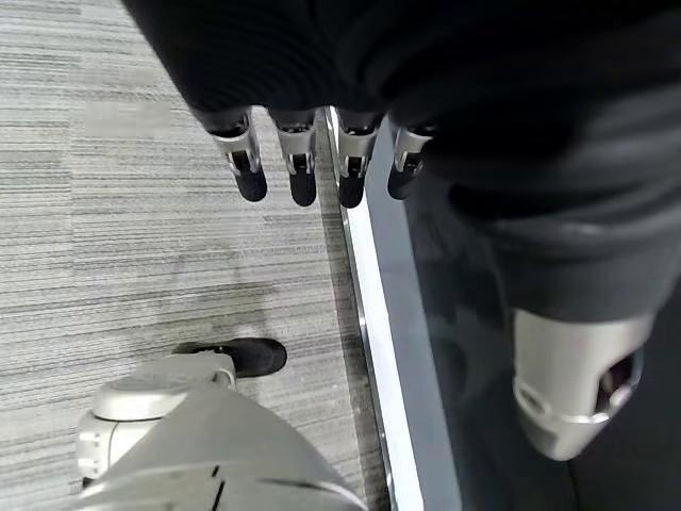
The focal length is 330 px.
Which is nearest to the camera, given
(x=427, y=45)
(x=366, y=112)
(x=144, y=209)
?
(x=427, y=45)

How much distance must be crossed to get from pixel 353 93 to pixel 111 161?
648mm

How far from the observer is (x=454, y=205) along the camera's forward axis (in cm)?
7.5

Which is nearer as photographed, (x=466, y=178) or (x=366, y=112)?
(x=466, y=178)

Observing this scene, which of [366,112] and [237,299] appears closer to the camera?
[366,112]

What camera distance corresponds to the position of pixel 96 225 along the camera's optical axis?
21.32 inches

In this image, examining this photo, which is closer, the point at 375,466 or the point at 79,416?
the point at 79,416

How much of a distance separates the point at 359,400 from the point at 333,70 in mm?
578

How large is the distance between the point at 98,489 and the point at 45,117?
700 mm

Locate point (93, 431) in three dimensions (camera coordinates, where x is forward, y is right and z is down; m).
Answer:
(0.203, -0.155, 0.096)

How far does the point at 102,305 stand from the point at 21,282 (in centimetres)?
11.8

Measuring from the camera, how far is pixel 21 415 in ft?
1.544

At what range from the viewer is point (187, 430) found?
0.131 metres

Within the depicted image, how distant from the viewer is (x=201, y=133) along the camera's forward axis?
1.999 feet

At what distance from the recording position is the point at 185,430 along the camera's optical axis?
0.132m

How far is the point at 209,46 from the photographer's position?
64mm

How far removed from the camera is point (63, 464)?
1.541 feet

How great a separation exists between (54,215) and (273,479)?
2.091ft

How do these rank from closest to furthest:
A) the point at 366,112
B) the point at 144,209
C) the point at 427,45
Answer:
the point at 427,45
the point at 366,112
the point at 144,209

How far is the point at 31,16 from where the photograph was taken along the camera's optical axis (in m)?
0.561

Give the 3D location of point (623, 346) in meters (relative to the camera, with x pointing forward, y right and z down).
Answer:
(0.068, 0.056, 0.015)

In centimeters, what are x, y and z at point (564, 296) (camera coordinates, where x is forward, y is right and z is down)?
(6.7, 4.3, 0.4)

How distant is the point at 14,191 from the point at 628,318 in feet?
2.455
